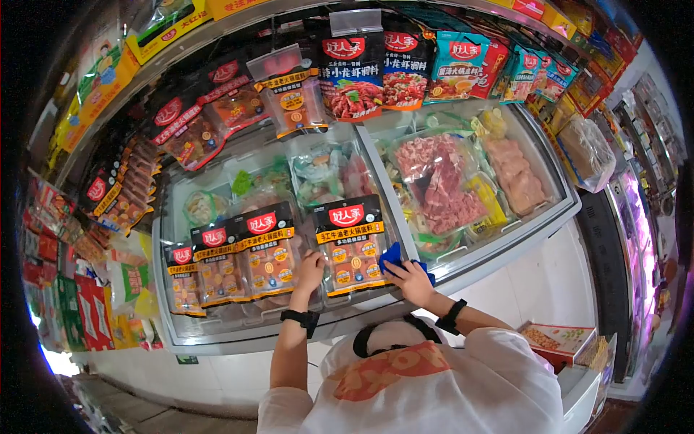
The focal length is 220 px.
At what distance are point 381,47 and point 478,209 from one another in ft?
2.090

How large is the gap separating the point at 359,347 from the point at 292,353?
13.5 cm

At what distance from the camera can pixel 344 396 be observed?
0.728 ft

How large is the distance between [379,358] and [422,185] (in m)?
0.658

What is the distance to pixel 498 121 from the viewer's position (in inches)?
36.16

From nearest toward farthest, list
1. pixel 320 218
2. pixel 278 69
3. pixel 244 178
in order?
pixel 278 69
pixel 320 218
pixel 244 178

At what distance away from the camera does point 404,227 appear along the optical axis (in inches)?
24.43

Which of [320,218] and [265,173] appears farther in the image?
[265,173]

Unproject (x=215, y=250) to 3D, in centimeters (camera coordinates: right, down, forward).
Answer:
(-41.7, 10.6, 56.9)

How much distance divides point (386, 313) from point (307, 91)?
603mm

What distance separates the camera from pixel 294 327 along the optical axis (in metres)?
0.404

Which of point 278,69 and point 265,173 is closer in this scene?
point 278,69

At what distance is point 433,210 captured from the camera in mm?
776

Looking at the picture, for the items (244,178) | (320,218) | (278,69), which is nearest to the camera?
(278,69)

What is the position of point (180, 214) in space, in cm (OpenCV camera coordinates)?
(-75.9, -0.1, 75.6)

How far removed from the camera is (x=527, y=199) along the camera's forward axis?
80.9 centimetres

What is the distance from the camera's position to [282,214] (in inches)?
23.94

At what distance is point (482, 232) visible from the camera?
800mm

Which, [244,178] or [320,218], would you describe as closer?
[320,218]

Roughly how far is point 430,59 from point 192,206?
1.052 metres

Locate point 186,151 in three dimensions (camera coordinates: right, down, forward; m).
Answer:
(-0.452, -0.170, 0.455)

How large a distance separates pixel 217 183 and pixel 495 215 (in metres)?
1.162

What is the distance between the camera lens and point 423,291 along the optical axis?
47.9 cm
